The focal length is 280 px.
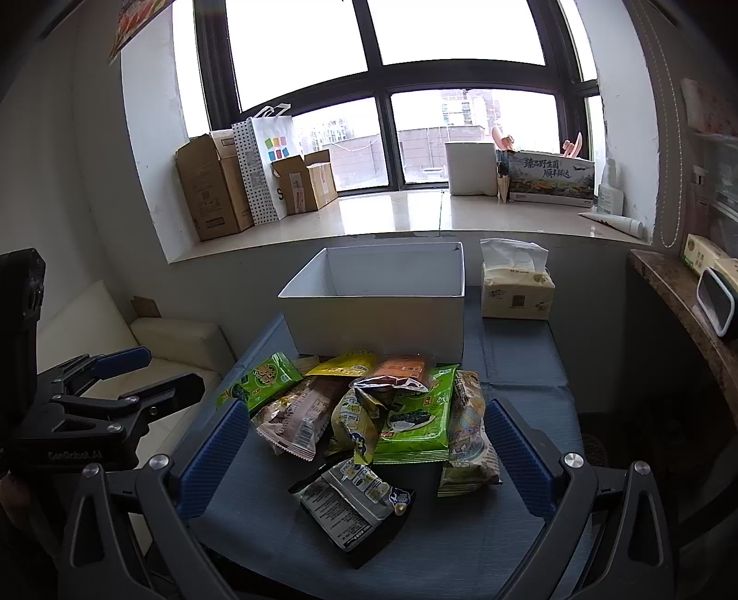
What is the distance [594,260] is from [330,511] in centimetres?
68.0

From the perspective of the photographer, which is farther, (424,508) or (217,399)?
(217,399)

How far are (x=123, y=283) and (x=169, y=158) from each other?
26.40 inches

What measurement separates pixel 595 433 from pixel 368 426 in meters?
1.00

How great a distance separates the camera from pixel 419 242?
583 millimetres

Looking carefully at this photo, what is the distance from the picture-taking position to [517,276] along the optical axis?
44.8cm

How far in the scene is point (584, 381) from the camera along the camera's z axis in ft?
2.14

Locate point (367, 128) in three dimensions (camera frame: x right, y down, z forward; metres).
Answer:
(0.014, -0.759, 0.944)

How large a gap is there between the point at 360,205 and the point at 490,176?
442 mm

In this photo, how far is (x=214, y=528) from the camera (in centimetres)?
24.1

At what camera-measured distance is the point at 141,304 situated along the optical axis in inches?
41.38

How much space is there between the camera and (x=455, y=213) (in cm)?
65.2

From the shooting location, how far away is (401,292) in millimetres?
605

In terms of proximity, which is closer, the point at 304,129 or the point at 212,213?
the point at 212,213

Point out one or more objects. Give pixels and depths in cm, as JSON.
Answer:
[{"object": "box", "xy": [384, 327], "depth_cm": 41.9}]

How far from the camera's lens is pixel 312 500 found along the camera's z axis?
25.1 centimetres

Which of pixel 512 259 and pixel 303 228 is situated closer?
pixel 512 259

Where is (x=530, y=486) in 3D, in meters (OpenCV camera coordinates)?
(0.053, 0.053, 0.067)
